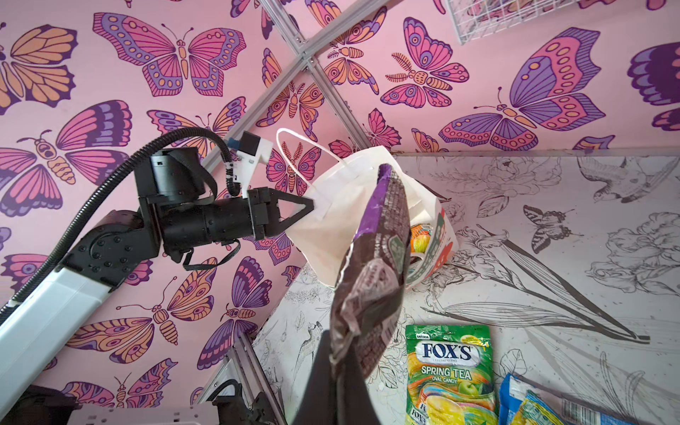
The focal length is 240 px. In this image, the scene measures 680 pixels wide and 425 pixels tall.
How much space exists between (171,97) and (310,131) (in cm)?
37.7

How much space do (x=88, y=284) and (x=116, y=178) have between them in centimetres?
12.8

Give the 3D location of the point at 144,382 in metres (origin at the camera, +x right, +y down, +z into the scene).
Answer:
(-0.490, 0.427, 0.621)

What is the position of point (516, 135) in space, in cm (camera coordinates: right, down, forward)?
(40.8, -14.8, 53.2)

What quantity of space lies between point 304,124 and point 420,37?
39.3 centimetres

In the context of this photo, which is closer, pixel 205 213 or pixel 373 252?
pixel 373 252

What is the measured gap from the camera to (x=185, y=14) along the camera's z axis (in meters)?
0.564

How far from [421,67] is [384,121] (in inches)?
8.63

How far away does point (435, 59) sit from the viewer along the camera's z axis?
519 millimetres

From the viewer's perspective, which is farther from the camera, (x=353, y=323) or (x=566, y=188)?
(x=566, y=188)

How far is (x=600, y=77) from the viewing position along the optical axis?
379 millimetres

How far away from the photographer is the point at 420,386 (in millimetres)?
365

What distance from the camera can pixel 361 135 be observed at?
0.872 meters

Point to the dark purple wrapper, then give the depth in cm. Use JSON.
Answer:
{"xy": [379, 265], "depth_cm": 9.0}

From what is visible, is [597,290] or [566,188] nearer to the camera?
[597,290]

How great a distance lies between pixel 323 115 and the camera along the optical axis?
805 millimetres

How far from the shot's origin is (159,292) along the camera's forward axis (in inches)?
24.02

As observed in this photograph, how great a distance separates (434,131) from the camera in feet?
2.199
